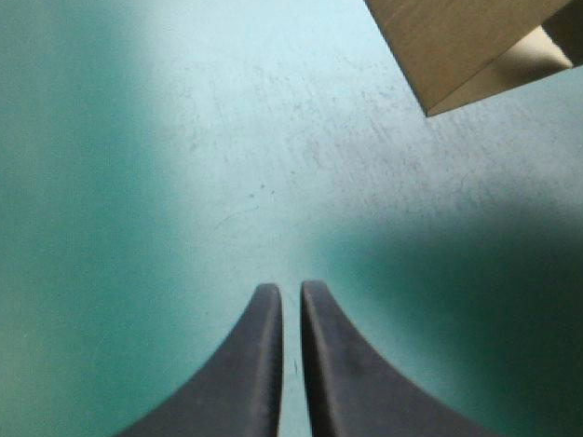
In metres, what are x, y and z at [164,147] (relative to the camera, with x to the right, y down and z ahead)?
(-0.111, -0.062, 0.401)

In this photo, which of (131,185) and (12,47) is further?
(12,47)

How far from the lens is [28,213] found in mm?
345

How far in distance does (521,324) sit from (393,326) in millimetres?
79

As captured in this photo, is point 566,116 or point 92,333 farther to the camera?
point 566,116

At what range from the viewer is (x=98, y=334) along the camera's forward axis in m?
0.28

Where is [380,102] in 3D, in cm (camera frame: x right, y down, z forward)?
(8.8, -11.5, 45.4)

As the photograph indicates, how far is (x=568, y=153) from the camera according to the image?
40.5 centimetres

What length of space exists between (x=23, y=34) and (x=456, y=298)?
55.0cm

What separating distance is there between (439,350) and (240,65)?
35.9cm

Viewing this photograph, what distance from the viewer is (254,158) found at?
0.39m

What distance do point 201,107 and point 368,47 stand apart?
21.7 centimetres

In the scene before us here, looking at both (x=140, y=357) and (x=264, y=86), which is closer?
(x=140, y=357)

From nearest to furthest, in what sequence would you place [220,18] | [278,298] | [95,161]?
[278,298] → [95,161] → [220,18]

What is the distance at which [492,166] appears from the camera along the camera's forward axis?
39.2 cm

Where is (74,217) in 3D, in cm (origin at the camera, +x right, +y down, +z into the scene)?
(-16.1, -0.1, 34.4)

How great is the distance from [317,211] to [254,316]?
0.26m

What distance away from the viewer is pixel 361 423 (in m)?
0.06

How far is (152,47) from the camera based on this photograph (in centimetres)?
52.2

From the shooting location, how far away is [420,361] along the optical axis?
0.27 meters

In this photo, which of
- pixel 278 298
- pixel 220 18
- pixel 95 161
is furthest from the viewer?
pixel 220 18

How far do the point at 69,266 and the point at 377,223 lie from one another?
219mm

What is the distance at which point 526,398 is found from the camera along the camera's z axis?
0.26m
